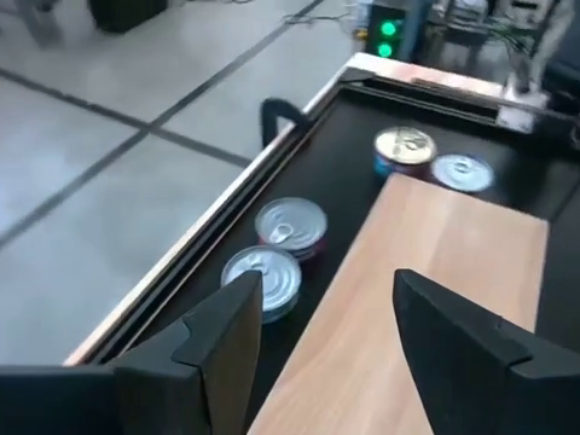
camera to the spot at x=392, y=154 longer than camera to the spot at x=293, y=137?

no

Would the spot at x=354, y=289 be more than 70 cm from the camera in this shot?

no

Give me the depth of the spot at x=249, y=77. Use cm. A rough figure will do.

257

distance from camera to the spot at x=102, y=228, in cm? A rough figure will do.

174

